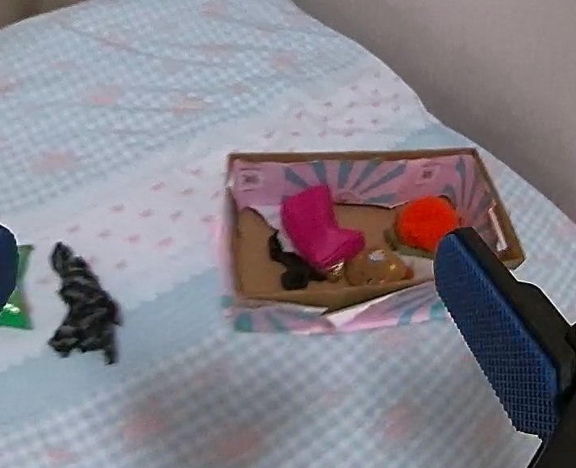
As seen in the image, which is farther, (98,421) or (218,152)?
(218,152)

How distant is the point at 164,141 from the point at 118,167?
0.075m

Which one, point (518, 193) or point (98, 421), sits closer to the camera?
point (98, 421)

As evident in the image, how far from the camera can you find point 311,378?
49.6 centimetres

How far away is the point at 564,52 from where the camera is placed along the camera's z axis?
0.648 metres

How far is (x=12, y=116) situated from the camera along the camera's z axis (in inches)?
24.29

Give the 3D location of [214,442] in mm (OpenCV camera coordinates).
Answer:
(-62, 206, 450)

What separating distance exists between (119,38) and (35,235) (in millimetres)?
372

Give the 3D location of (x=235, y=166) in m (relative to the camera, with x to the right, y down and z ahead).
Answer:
(-0.058, -0.075, 0.546)

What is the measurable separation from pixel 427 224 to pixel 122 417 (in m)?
0.391

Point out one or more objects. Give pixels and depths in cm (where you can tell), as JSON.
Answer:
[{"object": "cardboard box", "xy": [309, 308], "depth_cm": 48.7}, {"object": "black-and-grey striped cloth", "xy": [83, 304], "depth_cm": 50.1}, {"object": "green packet", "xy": [14, 311]}, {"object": "bed cover", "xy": [148, 441], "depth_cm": 44.2}]

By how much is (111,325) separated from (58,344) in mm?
61

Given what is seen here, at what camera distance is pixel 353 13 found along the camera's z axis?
0.957 metres

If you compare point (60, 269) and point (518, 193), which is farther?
point (518, 193)

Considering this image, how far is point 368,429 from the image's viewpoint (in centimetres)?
46.9

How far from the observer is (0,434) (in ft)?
1.367

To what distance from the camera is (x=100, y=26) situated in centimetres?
72.7

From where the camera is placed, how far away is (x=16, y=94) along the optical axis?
635 millimetres
